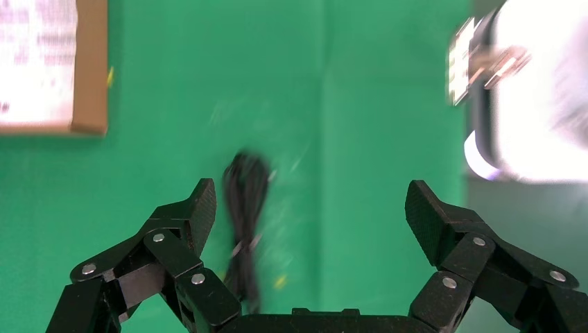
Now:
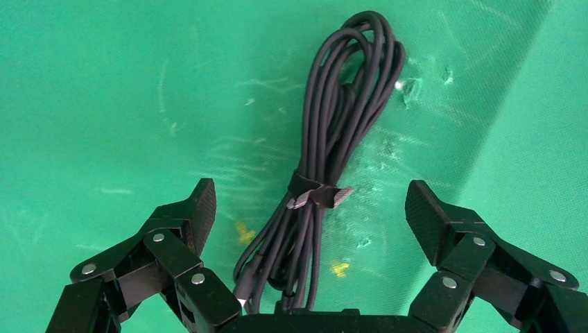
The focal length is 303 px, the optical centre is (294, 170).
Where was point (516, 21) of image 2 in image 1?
[307, 147]
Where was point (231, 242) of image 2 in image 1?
hidden
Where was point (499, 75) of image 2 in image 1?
[310, 172]
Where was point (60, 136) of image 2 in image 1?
hidden
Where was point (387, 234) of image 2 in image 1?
[287, 271]
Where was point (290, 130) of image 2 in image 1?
[217, 231]
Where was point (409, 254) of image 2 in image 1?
[304, 279]
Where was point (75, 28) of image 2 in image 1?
[99, 215]
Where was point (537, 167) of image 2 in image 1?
[349, 209]
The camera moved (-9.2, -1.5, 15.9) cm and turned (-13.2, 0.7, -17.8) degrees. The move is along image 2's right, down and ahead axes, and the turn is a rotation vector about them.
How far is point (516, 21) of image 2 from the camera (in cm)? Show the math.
In image 1: (307, 147)
Lens distortion: small
With the camera's turn undone = (307, 147) rotated by (13.2, -0.7, 17.8) degrees = (322, 80)
Disparity in x = 322 - 516 = -194 px
Pixels from centre = 322 - 294 = 28 px
Depth = (focal length * move right - pixels from centre * move ahead) / disparity = (303 * (-9.2) - 28 * 15.9) / (-194) = (-2787.6 - 445.2) / (-194) = -3232.8 / (-194) = 16.7 cm
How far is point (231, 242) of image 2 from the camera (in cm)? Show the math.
In image 1: hidden, so can't triangulate
Depth by eye ≈ 19.3 cm
